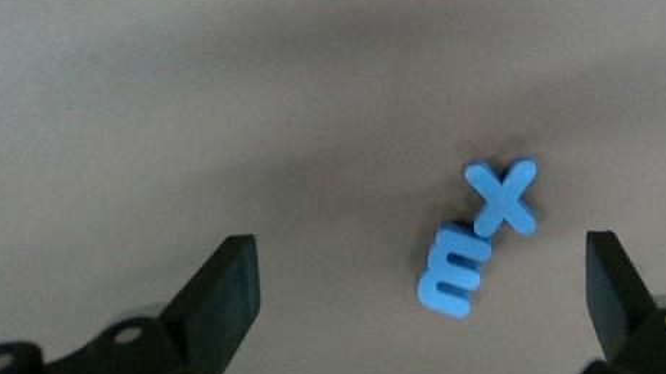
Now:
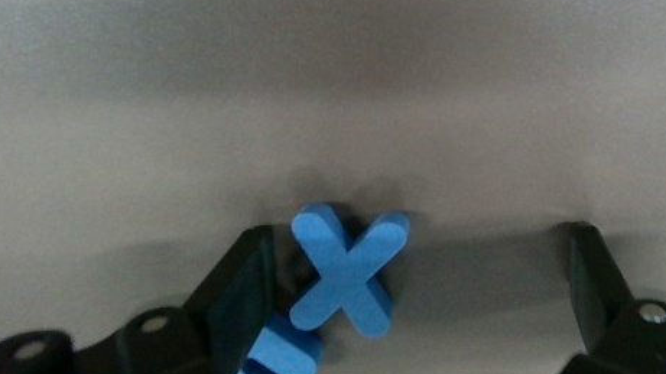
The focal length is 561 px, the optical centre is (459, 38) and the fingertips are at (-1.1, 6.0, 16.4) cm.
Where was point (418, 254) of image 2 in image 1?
[543, 179]
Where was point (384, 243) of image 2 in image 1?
[523, 174]
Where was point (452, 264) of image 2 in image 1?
[562, 183]
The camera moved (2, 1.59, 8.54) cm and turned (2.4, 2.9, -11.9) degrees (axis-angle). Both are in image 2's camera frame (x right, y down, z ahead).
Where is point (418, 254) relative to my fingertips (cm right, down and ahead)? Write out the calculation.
Same point in image 1: (543, 179)
Lens distortion: small
With the camera's turn undone = (543, 179) rotated by (-2.4, -2.9, 11.9) degrees = (482, 215)
Parallax in x = 482 − 418 = 64 px
Pixels from centre = 482 − 459 = 23 px
Depth = (focal length × move right − pixels from centre × move ahead) ÷ parallax = (561 × 2 − 23 × 8.54) ÷ 64 = (1122 − 196.42) ÷ 64 = 925.58 ÷ 64 = 14.5 cm
Right of the camera = (x − centre x) × depth ÷ focal length = (418 − 459) × 14.5 ÷ 561 = -1.1 cm
Down from the camera = (y − centre y) × depth ÷ focal length = (254 − 38) × 14.5 ÷ 561 = 5.6 cm
From the fingertips = (right, down, depth) − fingertips = (-1.1, 5.6, 14.5) − (-1.1, 6.0, 16.4) = (0.0, -0.4, -1.9) cm
Between the fingers? yes
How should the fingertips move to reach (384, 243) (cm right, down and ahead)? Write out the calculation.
Same point in image 1: (523, 174)
Lens distortion: small
With the camera's turn undone = (523, 174) rotated by (-2.4, -2.9, 11.9) degrees = (463, 206)
Parallax in x = 463 − 384 = 79 px
Pixels from centre = 463 − 459 = 4 px
Depth = (focal length × move right − pixels from centre × move ahead) ÷ parallax = (561 × 2 − 4 × 8.54) ÷ 79 = (1122 − 34.16) ÷ 79 = 1087.84 ÷ 79 = 13.8 cm
Right of the camera = (x − centre x) × depth ÷ focal length = (384 − 459) × 13.8 ÷ 561 = -1.8 cm
Down from the camera = (y − centre y) × depth ÷ focal length = (243 − 38) × 13.8 ÷ 561 = 5.0 cm
From the fingertips = (right, down, depth) − fingertips = (-1.8, 5.0, 13.8) − (-1.1, 6.0, 16.4) = (-0.7, -1.0, -2.6) cm
Between the fingers? maybe
